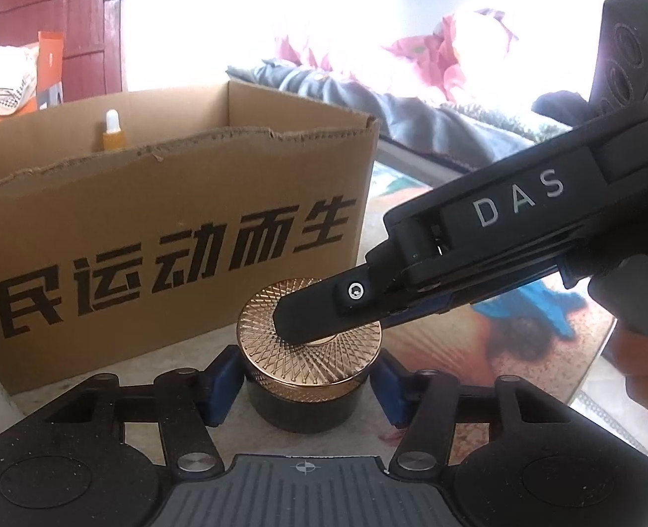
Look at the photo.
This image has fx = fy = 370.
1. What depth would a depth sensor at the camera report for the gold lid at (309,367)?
11.6 centimetres.
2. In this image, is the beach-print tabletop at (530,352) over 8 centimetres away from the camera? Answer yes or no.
Yes.
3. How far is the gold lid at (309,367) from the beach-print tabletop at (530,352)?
15.9 centimetres.
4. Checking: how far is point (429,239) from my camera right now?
7.2 centimetres.
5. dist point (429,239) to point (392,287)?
1.8 centimetres.
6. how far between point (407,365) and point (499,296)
10.5 centimetres.
